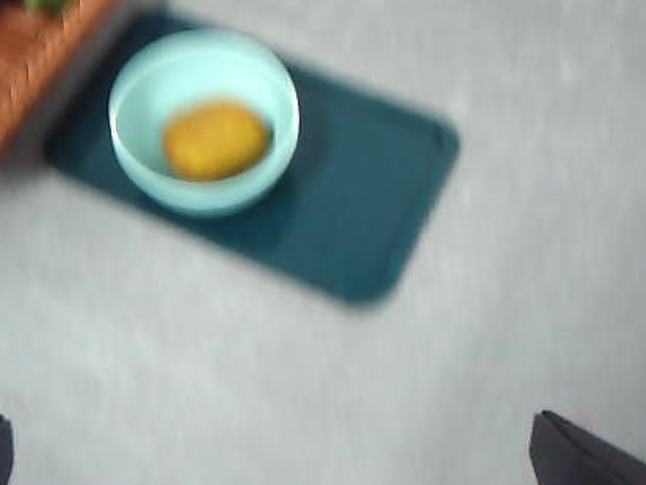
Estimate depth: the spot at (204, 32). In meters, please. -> 0.542 meters.
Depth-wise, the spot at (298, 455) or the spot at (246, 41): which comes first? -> The spot at (298, 455).
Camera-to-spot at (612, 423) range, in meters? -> 0.446 meters.
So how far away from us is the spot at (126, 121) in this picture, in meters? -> 0.451 meters.
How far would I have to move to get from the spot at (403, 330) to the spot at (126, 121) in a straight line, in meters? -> 0.224 meters.
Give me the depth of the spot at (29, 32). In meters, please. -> 0.520 meters.
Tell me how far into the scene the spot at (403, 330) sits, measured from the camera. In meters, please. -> 0.460 meters.
